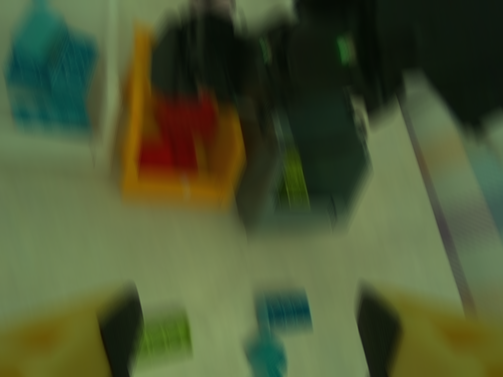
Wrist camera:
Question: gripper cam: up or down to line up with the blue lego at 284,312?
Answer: down

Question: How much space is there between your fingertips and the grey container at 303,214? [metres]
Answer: 0.294

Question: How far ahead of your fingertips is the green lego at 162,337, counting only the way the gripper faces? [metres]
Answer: 0.131

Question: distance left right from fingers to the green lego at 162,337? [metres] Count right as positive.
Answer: -0.080

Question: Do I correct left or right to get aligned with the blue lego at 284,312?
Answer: right

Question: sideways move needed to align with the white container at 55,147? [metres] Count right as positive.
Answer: -0.174

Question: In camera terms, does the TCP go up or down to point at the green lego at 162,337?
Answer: down

